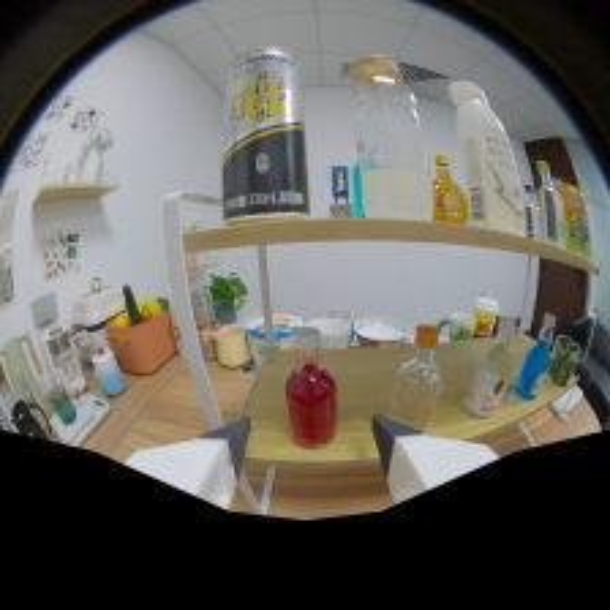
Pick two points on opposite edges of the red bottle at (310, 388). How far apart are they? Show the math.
Real size ≈ 3.4 cm
Endpoints: (287, 388), (336, 388)
Size in the image = 336 − 287 = 49 px
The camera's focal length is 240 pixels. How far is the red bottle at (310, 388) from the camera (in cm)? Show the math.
Depth = focal length × real size ÷ size in the image = 240 × 3.4 ÷ 49 = 16.7 cm
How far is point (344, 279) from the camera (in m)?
1.941
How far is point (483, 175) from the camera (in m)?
0.112
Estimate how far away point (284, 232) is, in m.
0.109
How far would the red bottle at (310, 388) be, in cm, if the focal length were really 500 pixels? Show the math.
Depth = focal length × real size ÷ size in the image = 500 × 3.4 ÷ 49 = 34.7 cm
